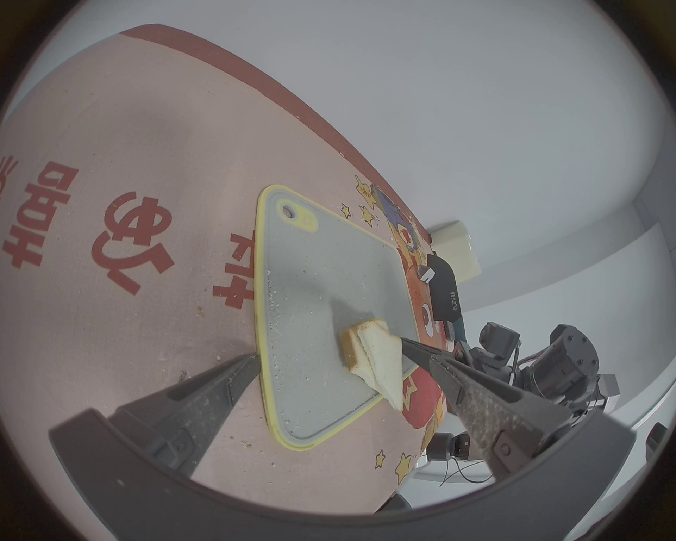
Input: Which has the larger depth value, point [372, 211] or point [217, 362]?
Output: Point [372, 211].
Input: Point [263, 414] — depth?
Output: 8.3 cm.
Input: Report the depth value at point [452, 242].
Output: 64.1 cm.
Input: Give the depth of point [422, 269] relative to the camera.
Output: 38.7 cm.
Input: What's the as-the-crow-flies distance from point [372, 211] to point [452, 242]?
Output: 50.9 cm.
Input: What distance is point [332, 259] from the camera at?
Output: 17.5 cm.
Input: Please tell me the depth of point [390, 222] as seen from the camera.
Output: 37.2 cm.
